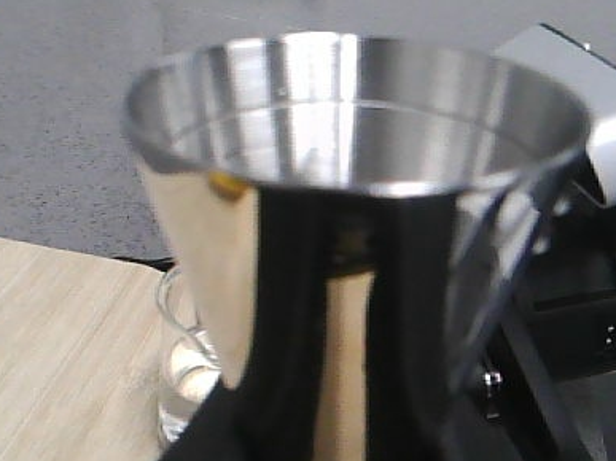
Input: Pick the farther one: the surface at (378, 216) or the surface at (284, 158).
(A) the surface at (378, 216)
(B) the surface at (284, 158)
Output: (B) the surface at (284, 158)
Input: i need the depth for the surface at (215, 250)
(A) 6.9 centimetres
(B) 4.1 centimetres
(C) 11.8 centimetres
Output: (A) 6.9 centimetres
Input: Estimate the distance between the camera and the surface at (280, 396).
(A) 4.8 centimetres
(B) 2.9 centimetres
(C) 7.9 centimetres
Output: (C) 7.9 centimetres
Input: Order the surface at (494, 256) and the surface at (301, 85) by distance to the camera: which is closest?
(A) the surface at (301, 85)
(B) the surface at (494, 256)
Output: (B) the surface at (494, 256)
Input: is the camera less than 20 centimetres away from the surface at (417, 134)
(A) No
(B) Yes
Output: (B) Yes
